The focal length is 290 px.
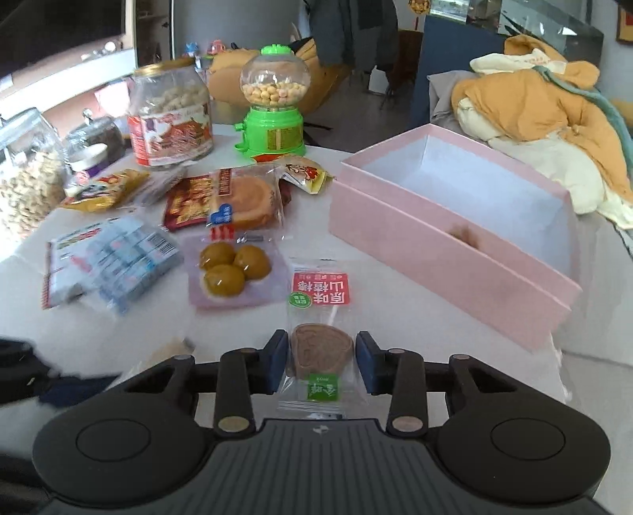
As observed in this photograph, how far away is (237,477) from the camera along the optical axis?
0.04m

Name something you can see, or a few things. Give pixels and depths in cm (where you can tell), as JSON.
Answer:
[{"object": "clear lollipop packet", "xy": [320, 293]}, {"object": "wrapped bun", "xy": [245, 197], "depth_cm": 23.2}, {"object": "green gumball dispenser", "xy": [274, 115], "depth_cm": 31.9}, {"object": "jar", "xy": [170, 118], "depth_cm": 28.9}, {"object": "open pink box", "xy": [447, 253], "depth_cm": 18.6}]

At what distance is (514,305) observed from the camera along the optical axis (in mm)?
168

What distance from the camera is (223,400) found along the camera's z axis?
0.06 m

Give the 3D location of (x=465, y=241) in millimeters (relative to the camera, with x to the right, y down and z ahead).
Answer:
(94, -17, 174)

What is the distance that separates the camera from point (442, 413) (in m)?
0.14

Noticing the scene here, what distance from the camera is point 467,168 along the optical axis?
0.31 metres

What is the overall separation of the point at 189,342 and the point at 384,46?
57.69 inches

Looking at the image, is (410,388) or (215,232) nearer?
(410,388)

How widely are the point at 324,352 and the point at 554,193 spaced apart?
32.2 centimetres

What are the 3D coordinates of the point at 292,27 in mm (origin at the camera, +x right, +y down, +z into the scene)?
(-331, -2907, 2679)

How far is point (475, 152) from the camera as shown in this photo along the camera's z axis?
0.30m

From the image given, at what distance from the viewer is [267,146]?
0.34 m

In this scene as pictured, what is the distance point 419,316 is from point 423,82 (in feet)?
4.61

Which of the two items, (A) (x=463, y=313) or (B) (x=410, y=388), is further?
(A) (x=463, y=313)

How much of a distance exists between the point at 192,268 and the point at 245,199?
0.07 m

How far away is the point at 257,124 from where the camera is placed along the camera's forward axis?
32.3cm
